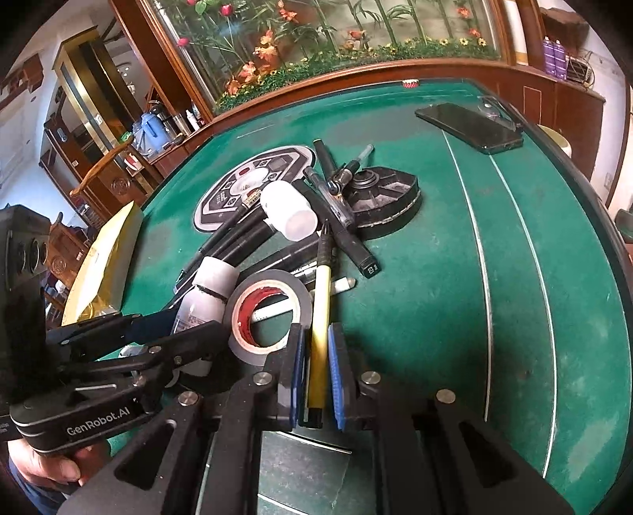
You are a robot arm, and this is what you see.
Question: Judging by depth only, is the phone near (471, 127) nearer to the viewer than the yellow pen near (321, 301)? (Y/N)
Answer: N

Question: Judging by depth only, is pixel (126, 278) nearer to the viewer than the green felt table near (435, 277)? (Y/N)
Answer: N

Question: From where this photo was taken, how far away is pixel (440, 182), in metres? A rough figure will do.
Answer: About 0.19 metres

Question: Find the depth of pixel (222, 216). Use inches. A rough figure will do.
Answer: About 11 inches

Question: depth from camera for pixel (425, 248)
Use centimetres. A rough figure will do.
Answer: About 16 centimetres

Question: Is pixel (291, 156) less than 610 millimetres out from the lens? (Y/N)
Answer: Y

